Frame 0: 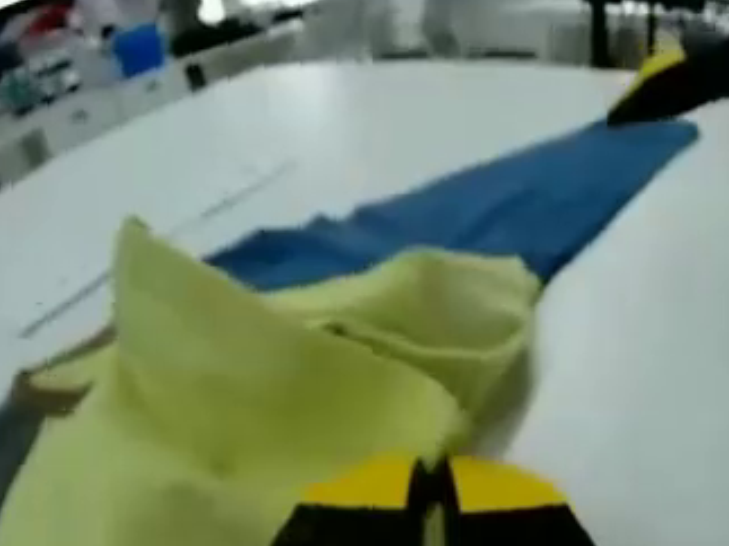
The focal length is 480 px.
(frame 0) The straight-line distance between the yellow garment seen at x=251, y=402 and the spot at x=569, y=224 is 20.6 cm.
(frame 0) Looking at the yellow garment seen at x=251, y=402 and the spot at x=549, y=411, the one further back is the spot at x=549, y=411.
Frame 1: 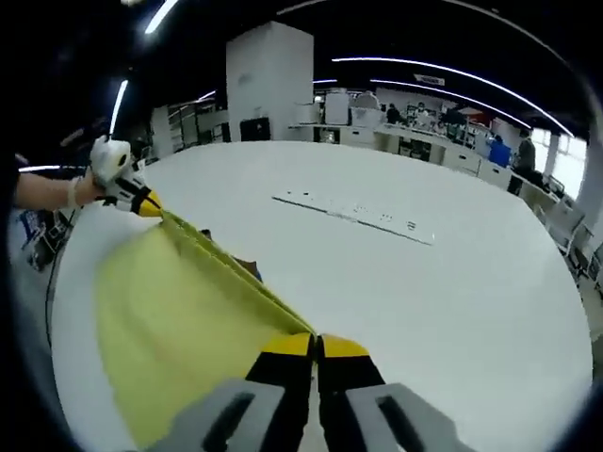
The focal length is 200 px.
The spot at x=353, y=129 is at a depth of 187.3 cm.
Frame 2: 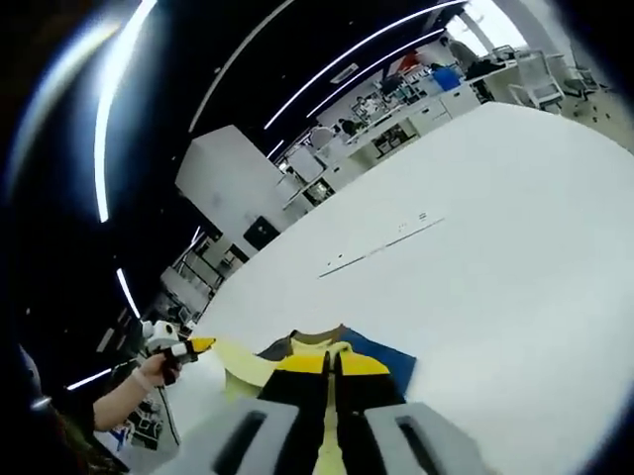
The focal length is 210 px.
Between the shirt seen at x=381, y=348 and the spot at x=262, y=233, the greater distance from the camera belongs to the spot at x=262, y=233.
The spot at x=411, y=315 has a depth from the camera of 22.7 cm.
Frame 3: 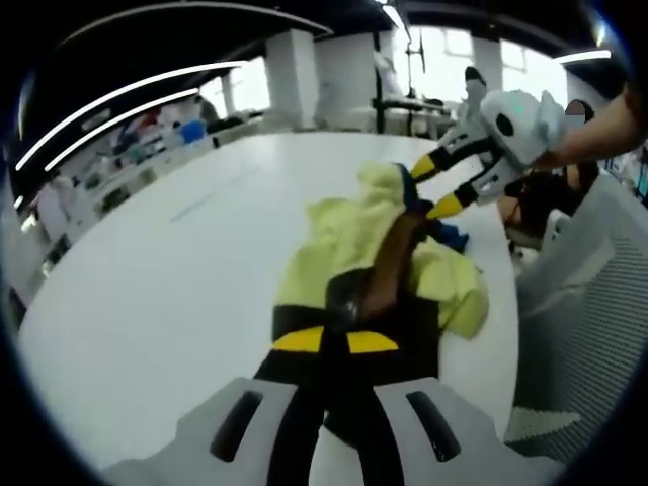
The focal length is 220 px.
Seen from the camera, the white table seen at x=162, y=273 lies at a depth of 23.1 cm.
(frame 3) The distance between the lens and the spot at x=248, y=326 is 17.1 cm.
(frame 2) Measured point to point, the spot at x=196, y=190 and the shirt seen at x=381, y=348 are 344.5 cm apart.
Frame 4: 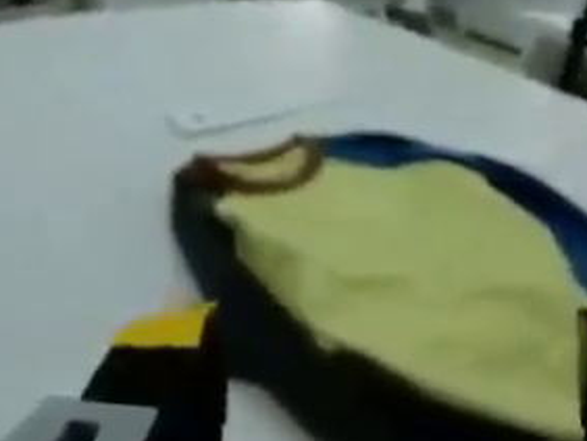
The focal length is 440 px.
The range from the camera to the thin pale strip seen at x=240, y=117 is 49.8 cm.
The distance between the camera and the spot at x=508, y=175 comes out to 39.5 cm.
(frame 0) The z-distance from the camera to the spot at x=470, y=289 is 17.0 cm.
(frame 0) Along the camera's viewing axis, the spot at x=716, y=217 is 24.3 cm out.
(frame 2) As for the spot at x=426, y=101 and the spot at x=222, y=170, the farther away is the spot at x=222, y=170.
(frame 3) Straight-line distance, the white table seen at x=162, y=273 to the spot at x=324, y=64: 517.6 cm.
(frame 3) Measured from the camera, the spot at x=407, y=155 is 52.3 cm away.
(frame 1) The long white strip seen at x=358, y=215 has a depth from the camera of 31.1 cm.
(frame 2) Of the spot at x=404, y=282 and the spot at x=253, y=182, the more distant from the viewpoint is the spot at x=253, y=182.
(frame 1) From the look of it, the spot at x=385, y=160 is 63.7 cm from the camera.
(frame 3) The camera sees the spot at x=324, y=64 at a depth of 362.7 cm.
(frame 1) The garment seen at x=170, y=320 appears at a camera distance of 13.9 cm.
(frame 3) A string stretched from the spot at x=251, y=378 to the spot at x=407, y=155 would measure 57.5 cm.
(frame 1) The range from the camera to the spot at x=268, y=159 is 63.9 cm.
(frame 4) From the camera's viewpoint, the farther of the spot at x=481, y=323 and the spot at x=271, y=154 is the spot at x=271, y=154.
